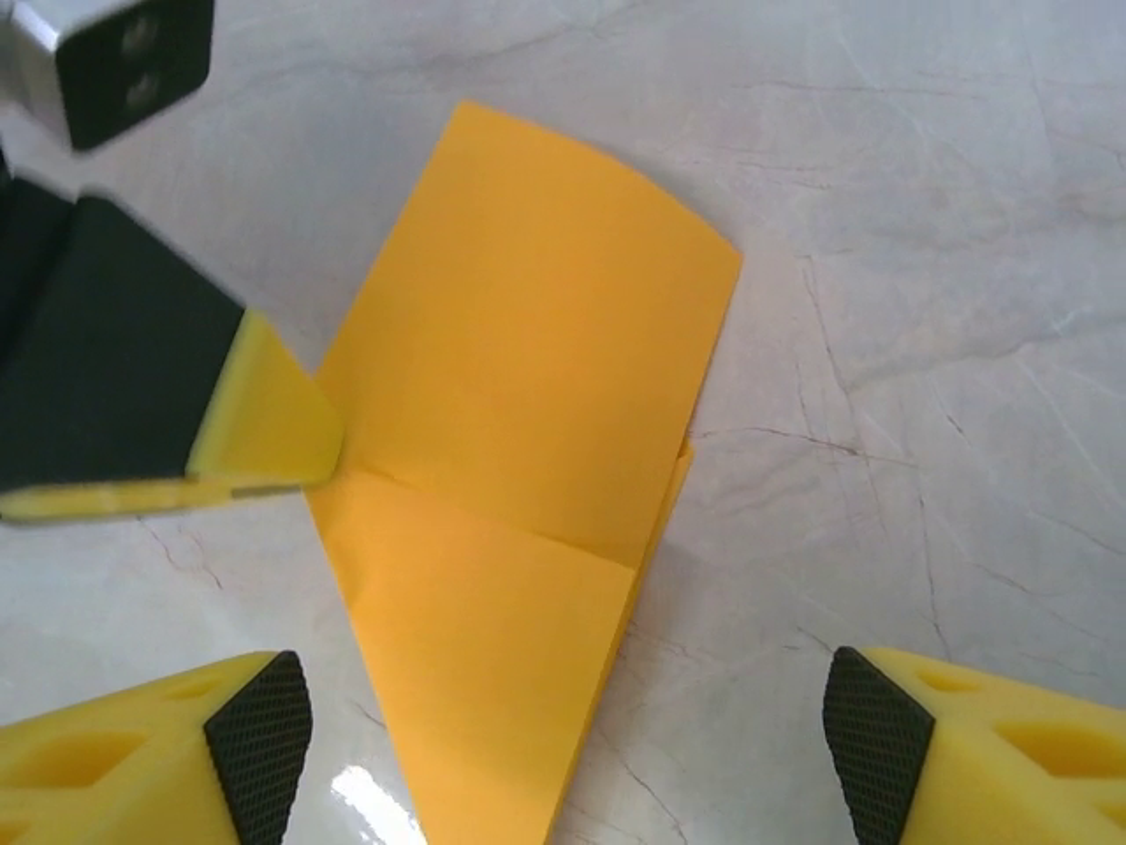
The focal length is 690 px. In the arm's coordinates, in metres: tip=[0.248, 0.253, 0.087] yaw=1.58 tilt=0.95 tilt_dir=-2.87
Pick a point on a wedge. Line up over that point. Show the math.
Wedge: pixel (519, 442)
Going straight down, the gripper lands at: (684, 713)
Gap right in the image ≈ -0.028 m
Gap up in the image ≈ 0.061 m
Image right, in the arm's axes = (cos(yaw), sin(yaw)) = (cos(1.58), sin(1.58)) = (-0.009, 1.000)
Image up, in the arm's axes = (-sin(yaw), cos(yaw)) = (-1.000, -0.009)
Move = gap right * image right + gap up * image up = -0.028 * (-0.009, 1.000) + 0.061 * (-1.000, -0.009) = (-0.061, -0.029) m
New position = tip + move = (0.248, 0.253) + (-0.061, -0.029) = (0.187, 0.224) m
Distance to move = sqrt((-0.061)^2 + (-0.029)^2) = 0.068 m
Lined up before moving (within 0.02 m)? 0.068 >= 0.02, so no
